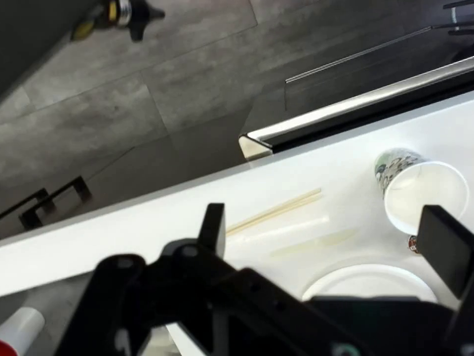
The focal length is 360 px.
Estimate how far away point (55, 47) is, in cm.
16.1
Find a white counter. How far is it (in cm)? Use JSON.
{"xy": [329, 170], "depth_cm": 50.8}
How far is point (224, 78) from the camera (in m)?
1.282
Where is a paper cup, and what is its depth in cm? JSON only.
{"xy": [398, 173], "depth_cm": 38.9}
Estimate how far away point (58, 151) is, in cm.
143.7
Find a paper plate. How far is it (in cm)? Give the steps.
Pixel: (368, 270)
Endpoints: (315, 281), (426, 283)
Apparent size = sqrt((426 - 315)^2 + (283 - 281)^2) = 111 px
Physical size ≈ 16.2 cm
Distance = focal length * physical size / apparent size = 360 * 16.2 / 111 = 52.5 cm
